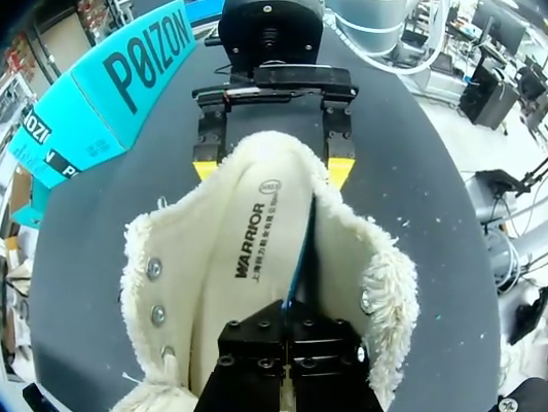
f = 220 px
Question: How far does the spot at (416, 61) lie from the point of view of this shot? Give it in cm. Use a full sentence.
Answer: The spot at (416, 61) lies at roughly 137.6 cm from the camera.

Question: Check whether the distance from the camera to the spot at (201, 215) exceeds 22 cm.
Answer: No.

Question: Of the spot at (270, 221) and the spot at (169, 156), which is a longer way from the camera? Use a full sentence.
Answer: Given the spot at (270, 221) and the spot at (169, 156), the farther one from the lens is the spot at (169, 156).

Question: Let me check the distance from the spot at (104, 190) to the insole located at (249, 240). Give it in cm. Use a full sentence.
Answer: The distance separating the spot at (104, 190) and the insole located at (249, 240) is roughly 23.6 cm.

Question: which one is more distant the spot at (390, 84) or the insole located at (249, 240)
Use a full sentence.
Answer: Of the spot at (390, 84) and the insole located at (249, 240), the more remote from the camera is the spot at (390, 84).

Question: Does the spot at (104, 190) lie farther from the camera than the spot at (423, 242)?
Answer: Yes.

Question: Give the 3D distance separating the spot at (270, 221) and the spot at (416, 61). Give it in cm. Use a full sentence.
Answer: The real-world distance between the spot at (270, 221) and the spot at (416, 61) is approximately 229.3 cm.

